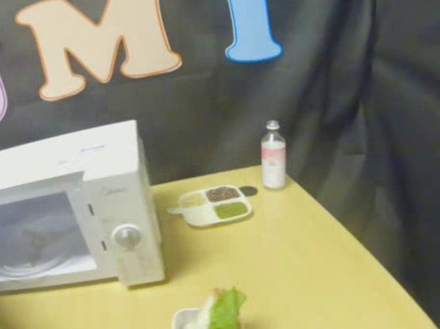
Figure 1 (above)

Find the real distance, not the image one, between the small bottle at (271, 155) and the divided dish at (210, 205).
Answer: Roughly 205 mm
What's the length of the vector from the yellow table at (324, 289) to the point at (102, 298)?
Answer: Roughly 391 mm
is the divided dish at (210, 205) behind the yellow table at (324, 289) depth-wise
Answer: Yes
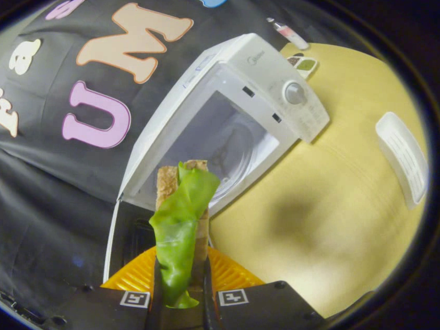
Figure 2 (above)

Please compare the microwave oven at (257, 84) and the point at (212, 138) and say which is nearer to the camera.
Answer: The microwave oven at (257, 84)
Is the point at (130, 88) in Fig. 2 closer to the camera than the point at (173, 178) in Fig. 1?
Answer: Yes
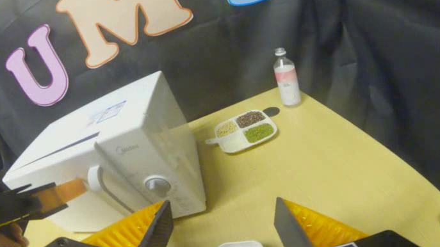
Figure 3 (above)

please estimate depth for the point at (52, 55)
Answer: Roughly 469 mm
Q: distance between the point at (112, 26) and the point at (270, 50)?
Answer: Roughly 508 mm
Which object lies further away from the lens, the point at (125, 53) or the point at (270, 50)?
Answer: The point at (270, 50)
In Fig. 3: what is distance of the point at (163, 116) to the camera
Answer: Roughly 344 mm
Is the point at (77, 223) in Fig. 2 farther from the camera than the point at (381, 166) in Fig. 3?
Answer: Yes
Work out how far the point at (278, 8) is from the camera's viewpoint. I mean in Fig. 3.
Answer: Roughly 555 mm
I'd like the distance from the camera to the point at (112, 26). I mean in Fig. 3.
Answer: Roughly 474 mm
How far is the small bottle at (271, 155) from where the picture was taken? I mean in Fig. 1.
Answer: Roughly 762 mm
